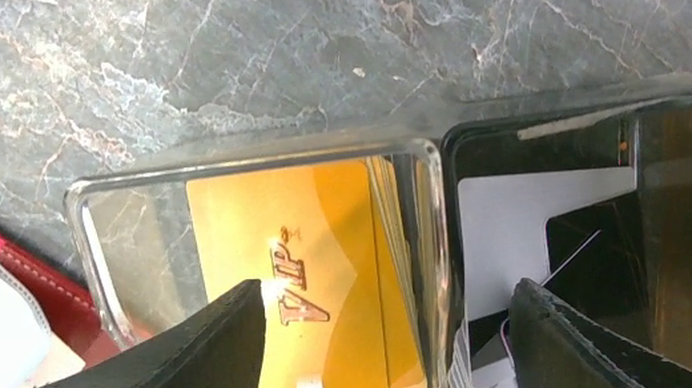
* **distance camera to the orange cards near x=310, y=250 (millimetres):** 178
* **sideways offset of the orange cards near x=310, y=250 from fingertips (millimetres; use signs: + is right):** -24
